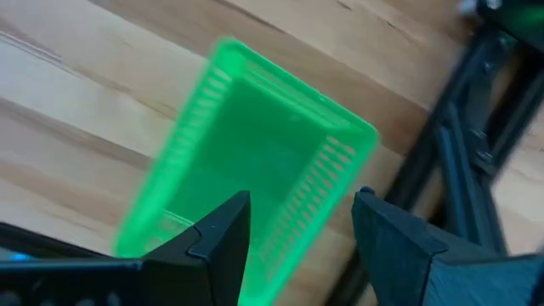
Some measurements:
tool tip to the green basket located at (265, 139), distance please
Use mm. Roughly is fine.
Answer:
119
